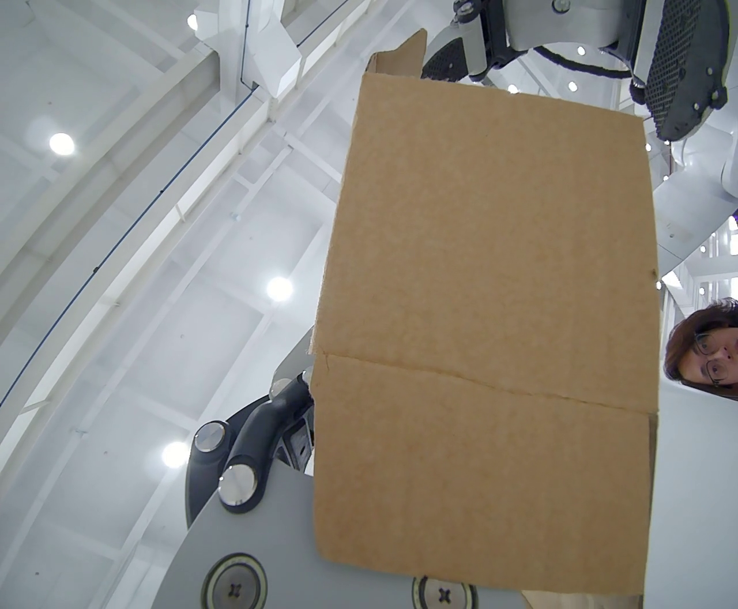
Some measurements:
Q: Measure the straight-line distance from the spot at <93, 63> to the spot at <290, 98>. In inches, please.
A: 73.6 inches or so.
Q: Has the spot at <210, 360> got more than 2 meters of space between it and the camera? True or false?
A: True
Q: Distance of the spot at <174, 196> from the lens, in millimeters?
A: The camera is 2549 millimeters from the spot at <174, 196>.
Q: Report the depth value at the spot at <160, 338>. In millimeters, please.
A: Roughly 2967 millimeters.
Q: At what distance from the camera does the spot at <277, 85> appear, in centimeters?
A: Roughly 261.1 centimeters.
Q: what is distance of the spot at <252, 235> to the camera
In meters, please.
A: Roughly 3.221 meters from the viewpoint.
